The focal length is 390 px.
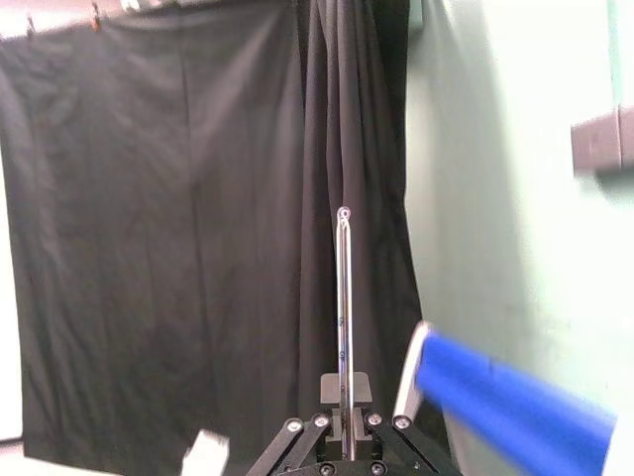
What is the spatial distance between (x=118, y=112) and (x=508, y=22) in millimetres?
1161

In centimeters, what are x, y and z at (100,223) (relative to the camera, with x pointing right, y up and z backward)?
(-73.6, 6.9, -129.4)

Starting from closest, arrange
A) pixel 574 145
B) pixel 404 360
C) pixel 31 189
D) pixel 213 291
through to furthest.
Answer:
pixel 574 145 < pixel 404 360 < pixel 213 291 < pixel 31 189

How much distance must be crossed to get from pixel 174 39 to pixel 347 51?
62.6 cm

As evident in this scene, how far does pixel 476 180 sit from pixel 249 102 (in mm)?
708

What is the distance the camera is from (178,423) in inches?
49.77

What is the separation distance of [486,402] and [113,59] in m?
1.458

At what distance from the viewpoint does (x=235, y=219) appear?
47.82 inches

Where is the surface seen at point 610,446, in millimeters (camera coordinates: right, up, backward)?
(185, -129, -248)

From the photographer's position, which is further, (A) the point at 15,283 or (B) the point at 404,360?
(A) the point at 15,283

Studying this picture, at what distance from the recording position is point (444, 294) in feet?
3.920

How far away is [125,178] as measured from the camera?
4.171 ft

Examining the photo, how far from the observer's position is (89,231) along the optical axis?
4.273ft

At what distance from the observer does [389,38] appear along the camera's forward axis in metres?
1.117

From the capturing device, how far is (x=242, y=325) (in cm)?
121.6

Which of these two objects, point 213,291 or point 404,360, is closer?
point 404,360

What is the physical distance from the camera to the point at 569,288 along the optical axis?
735 mm

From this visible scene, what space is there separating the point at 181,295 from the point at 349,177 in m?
0.677

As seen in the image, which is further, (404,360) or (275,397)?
(275,397)

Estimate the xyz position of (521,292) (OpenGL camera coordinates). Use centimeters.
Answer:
(44.6, -10.6, -86.2)

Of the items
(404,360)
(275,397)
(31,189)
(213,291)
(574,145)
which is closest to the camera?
(574,145)

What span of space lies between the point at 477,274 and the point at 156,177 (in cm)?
101.3

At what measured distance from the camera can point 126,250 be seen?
127.8 cm
